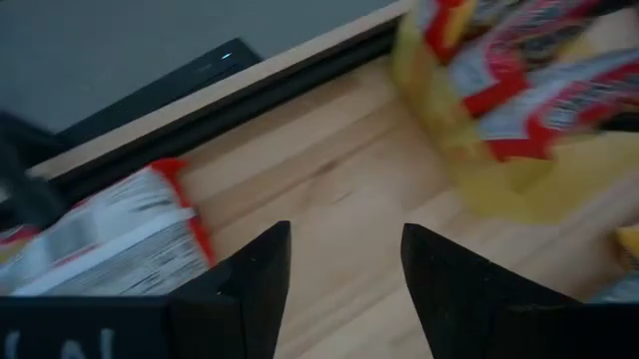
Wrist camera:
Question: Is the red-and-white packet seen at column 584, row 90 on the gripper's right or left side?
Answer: Right.

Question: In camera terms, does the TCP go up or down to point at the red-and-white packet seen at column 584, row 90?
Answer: Up.

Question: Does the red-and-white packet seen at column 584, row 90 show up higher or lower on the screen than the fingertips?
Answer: Higher.

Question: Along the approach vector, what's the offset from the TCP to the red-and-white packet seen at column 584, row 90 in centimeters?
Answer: 9.9 cm.

